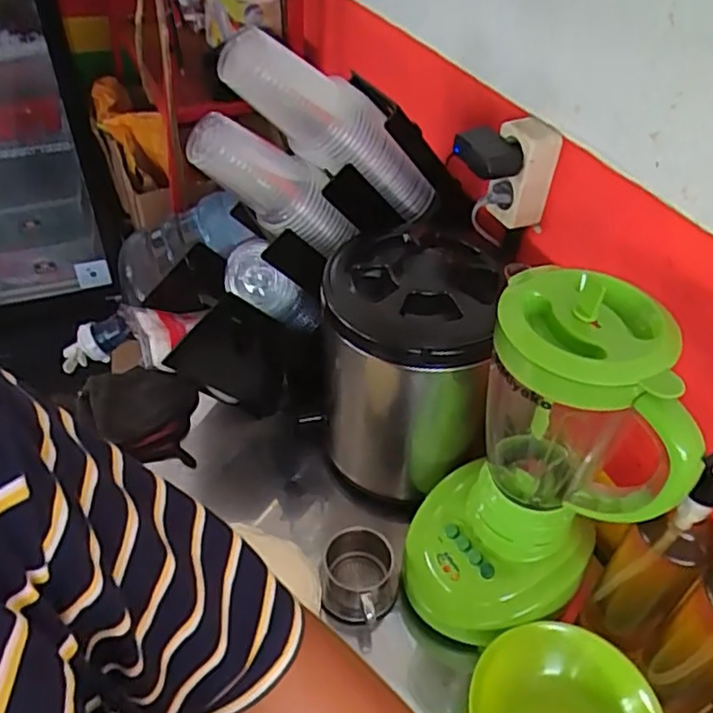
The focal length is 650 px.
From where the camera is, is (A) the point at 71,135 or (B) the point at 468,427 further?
(A) the point at 71,135

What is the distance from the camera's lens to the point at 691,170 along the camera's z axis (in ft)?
1.741

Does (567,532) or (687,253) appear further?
(567,532)

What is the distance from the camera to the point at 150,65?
1.097 meters

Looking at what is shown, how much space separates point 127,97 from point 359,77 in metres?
0.973

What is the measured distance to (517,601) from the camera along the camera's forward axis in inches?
25.35

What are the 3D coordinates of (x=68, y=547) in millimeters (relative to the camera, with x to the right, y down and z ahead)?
(-109, 72, 243)

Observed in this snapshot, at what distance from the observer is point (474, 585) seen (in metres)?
0.663

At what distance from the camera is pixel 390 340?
2.071ft

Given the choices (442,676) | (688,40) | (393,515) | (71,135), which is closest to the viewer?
(688,40)

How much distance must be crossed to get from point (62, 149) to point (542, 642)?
1.442 meters

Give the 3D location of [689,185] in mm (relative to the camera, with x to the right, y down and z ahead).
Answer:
(275, -142, 535)

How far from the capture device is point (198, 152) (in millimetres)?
660

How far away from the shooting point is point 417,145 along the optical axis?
2.487 feet

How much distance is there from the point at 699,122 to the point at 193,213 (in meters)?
0.793

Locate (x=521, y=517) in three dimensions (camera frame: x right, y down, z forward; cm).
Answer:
(16.5, 16.0, 64.4)

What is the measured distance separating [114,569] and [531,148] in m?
0.558

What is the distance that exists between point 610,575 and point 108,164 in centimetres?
127.8

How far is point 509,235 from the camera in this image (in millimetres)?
749

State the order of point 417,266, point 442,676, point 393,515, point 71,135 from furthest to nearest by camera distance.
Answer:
point 71,135, point 442,676, point 393,515, point 417,266

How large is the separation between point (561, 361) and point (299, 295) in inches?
15.11

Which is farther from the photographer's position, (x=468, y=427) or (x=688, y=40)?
(x=468, y=427)

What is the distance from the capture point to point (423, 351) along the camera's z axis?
617 mm
